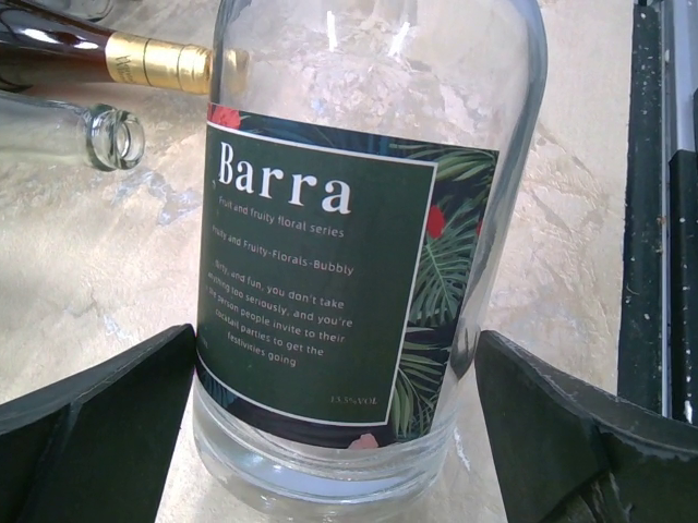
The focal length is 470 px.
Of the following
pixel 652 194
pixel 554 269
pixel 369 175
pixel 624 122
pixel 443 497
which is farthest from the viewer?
pixel 624 122

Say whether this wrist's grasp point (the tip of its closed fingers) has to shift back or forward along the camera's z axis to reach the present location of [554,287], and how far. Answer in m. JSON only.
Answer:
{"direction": "forward", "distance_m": 0.092}

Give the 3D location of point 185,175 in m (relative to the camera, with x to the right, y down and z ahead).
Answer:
(-0.100, -0.053, 0.291)

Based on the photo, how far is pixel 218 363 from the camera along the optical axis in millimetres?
123

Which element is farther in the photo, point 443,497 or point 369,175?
point 443,497

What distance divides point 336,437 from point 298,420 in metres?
0.01

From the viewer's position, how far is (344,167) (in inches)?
3.91

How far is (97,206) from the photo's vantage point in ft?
0.91

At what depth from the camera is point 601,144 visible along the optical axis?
301 millimetres

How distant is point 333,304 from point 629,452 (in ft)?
0.21

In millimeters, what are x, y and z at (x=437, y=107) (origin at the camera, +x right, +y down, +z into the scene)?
(19, -34, 102)

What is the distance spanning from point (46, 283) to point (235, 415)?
0.598 feet

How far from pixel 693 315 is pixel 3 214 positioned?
378 millimetres

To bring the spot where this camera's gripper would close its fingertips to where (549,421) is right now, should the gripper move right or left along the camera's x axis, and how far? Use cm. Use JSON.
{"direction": "right", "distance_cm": 4.5}

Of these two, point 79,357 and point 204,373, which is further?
point 79,357

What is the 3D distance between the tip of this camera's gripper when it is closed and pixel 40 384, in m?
0.16

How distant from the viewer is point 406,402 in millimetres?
119

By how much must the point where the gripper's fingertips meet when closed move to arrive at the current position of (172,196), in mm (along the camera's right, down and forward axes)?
(-101, -64, 134)

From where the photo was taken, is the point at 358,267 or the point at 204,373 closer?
the point at 358,267

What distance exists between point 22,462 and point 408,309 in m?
0.08

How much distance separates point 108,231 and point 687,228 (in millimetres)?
324

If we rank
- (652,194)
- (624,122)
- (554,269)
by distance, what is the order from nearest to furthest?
(554,269)
(652,194)
(624,122)

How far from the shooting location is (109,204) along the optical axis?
280mm

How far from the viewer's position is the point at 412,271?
0.355ft

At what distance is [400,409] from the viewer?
11.9 centimetres

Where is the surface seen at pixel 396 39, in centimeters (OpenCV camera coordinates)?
(1.0, -4.8, 10.1)

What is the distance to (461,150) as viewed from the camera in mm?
101
